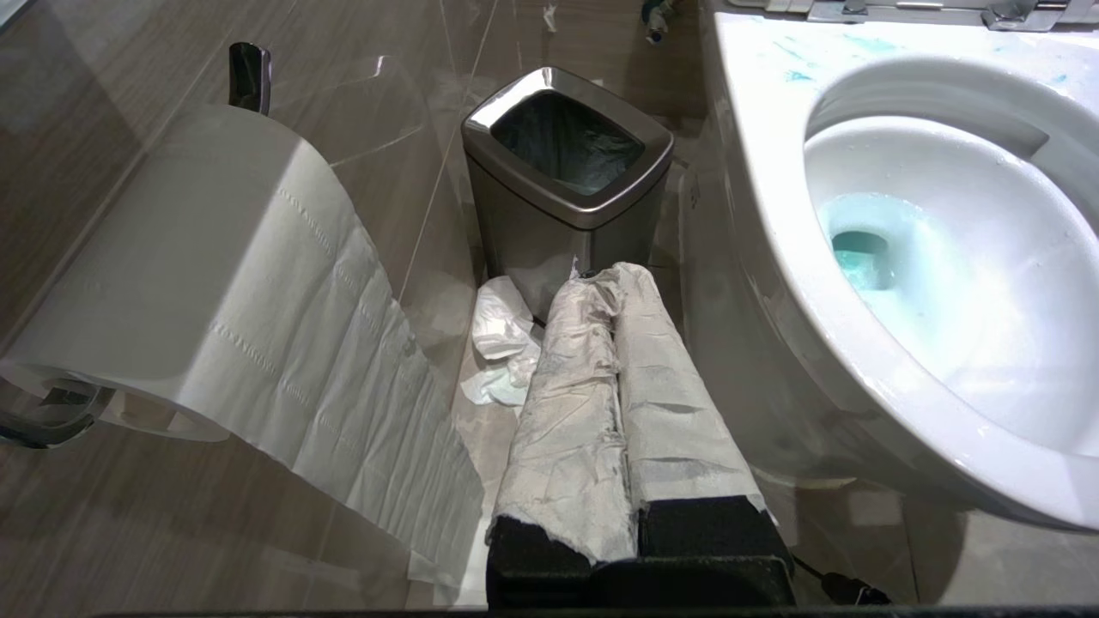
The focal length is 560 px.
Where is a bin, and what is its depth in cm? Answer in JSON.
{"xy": [567, 151], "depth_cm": 76.8}
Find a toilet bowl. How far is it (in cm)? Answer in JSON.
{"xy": [890, 191], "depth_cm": 62.8}
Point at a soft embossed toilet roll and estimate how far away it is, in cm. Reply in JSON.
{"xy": [219, 310], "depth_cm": 16.4}
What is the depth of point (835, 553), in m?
0.689
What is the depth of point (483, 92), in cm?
82.4
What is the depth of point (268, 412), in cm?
19.0
